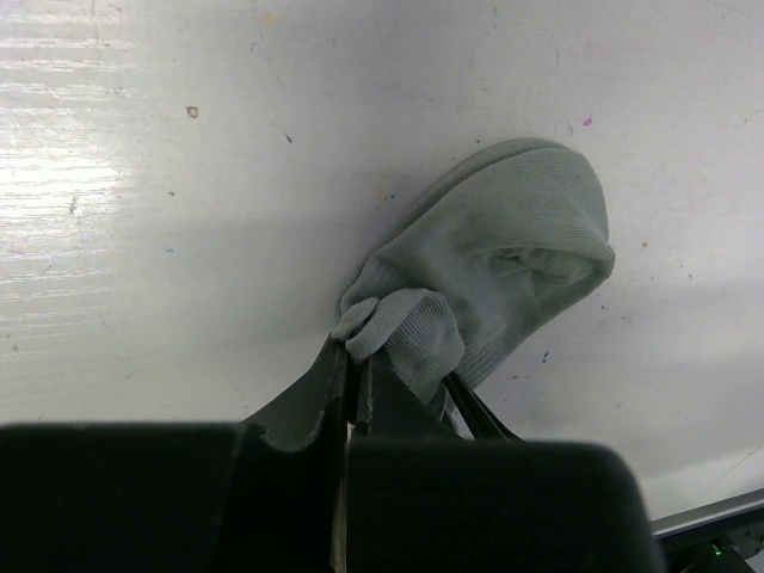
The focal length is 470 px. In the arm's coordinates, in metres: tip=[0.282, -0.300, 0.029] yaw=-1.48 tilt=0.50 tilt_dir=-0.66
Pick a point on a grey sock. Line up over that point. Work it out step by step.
Grey sock: at (503, 245)
Going straight down, the gripper lands at: (345, 315)
Offset right in the picture ≈ 0.053 m
Offset up in the picture ≈ 0.024 m
Picture right, in the arm's axes = (cos(yaw), sin(yaw)) = (cos(-1.48), sin(-1.48)) = (0.091, -0.996)
Picture up, in the arm's axes = (-sin(yaw), cos(yaw)) = (0.996, 0.091)
Move = offset right · picture right + offset up · picture up = 0.053 · (0.091, -0.996) + 0.024 · (0.996, 0.091) = (0.029, -0.051) m
New position = tip + move = (0.282, -0.300) + (0.029, -0.051) = (0.311, -0.351) m
Length of the move = √(0.029² + (-0.051)²) = 0.059 m
Already lined up (within 0.02 m)? 0.059 ≥ 0.02, so no
